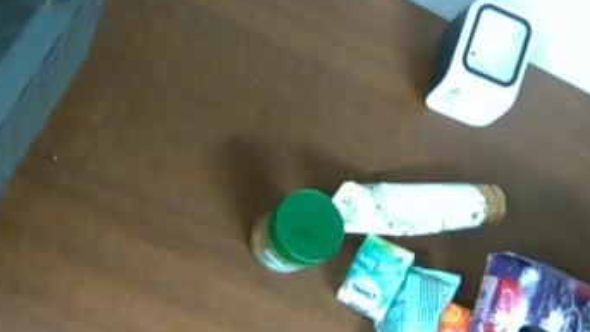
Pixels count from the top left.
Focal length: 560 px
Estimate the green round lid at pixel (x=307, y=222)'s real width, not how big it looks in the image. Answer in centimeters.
~6.9 centimeters
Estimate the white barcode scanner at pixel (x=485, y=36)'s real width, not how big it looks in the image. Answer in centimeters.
~9.8 centimeters
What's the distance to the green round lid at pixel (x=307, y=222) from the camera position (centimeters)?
~50.4 centimeters
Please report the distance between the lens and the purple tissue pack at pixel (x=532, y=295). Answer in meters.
~0.578 meters
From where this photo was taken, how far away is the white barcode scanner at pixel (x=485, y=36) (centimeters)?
~64.3 centimeters
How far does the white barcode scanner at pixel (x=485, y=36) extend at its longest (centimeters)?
~14.2 centimeters
